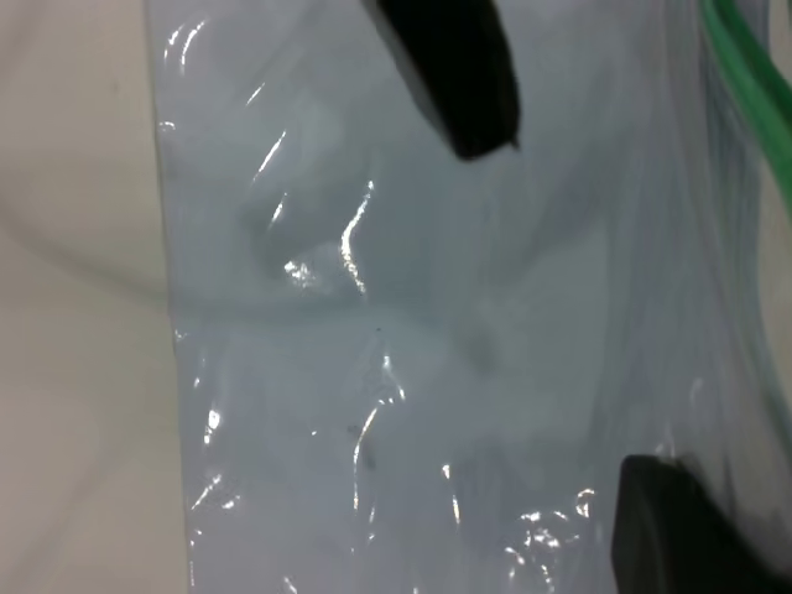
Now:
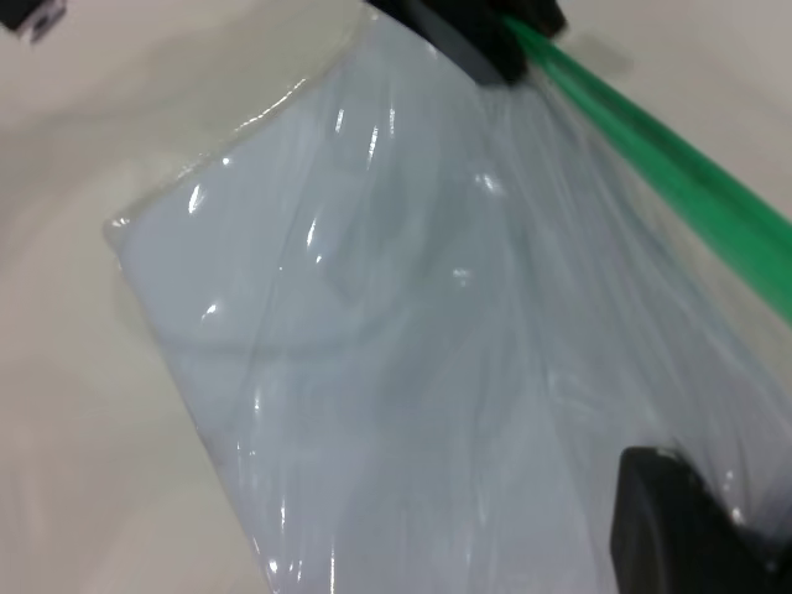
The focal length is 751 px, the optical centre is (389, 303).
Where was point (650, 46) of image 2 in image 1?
out of view
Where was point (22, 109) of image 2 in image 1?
out of view
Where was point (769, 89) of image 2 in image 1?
out of view
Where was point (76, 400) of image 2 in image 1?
out of view
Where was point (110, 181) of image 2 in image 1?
out of view
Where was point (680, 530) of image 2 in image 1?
on the gripper
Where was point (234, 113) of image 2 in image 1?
out of view
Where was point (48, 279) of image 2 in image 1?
out of view
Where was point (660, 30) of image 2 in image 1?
out of view
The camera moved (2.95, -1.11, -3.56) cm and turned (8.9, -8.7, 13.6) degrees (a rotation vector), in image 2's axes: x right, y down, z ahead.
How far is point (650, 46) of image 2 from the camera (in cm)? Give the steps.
In image 1: out of view, so can't triangulate
Estimated depth ≈ 30.0 cm
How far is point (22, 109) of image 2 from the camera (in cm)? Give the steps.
In image 1: out of view, so can't triangulate
Estimated depth ≈ 40.2 cm
